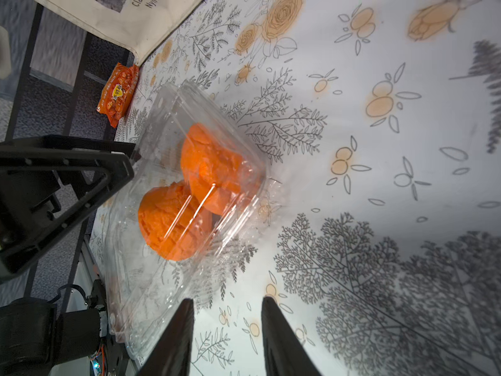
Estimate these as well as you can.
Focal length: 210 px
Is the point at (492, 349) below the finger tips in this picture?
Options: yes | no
yes
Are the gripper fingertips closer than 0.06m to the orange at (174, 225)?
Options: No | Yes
No
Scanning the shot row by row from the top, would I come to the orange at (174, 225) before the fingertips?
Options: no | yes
yes
